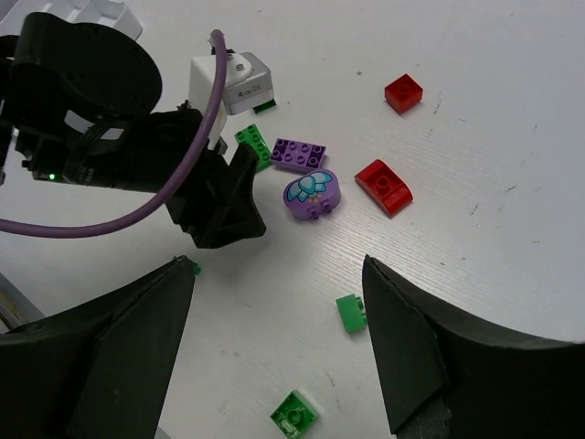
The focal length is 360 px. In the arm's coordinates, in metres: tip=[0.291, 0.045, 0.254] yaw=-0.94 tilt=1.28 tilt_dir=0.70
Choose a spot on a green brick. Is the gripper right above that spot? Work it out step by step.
Green brick: pixel (351, 313)
Going straight down, the gripper lands at: (338, 328)
Gap right in the image ≈ 0.016 m
Gap up in the image ≈ 0.010 m
Image right, in the arm's axes = (cos(yaw), sin(yaw)) = (cos(-0.94), sin(-0.94)) = (0.590, -0.808)
Image up, in the arm's axes = (-sin(yaw), cos(yaw)) = (0.808, 0.590)
Move = gap right × image right + gap up × image up = 0.016 × (0.590, -0.808) + 0.010 × (0.808, 0.590) = (0.018, -0.007) m
Target = tip + move = (0.291, 0.045) + (0.018, -0.007) = (0.309, 0.038) m
Length of the move = √(0.018² + (-0.007)²) = 0.019 m
Lined up (within 0.02 m)? 0.019 < 0.02, so yes
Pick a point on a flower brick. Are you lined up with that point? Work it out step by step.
Flower brick: pixel (311, 197)
Going straight down, the gripper lands at: (338, 328)
Gap right in the image ≈ -0.020 m
Gap up in the image ≈ 0.134 m
Image right, in the arm's axes = (cos(yaw), sin(yaw)) = (cos(-0.94), sin(-0.94)) = (0.590, -0.808)
Image up, in the arm's axes = (-sin(yaw), cos(yaw)) = (0.808, 0.590)
Move = gap right × image right + gap up × image up = -0.020 × (0.590, -0.808) + 0.134 × (0.808, 0.590) = (0.096, 0.095) m
Target = tip + move = (0.291, 0.045) + (0.096, 0.095) = (0.387, 0.140) m
Length of the move = √(0.096² + 0.095²) = 0.135 m
Lined up (within 0.02 m)? 0.135 ≥ 0.02, so no
